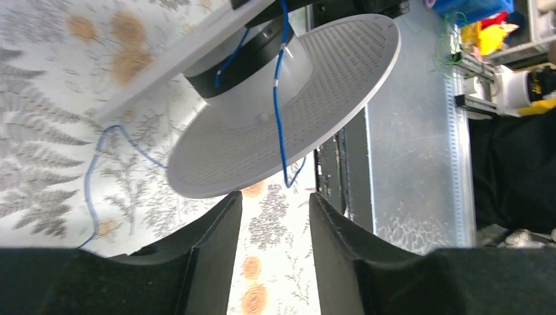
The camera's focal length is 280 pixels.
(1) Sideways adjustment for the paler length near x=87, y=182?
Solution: Left by 16.9 centimeters
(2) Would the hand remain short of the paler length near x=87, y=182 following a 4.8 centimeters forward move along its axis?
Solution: Yes
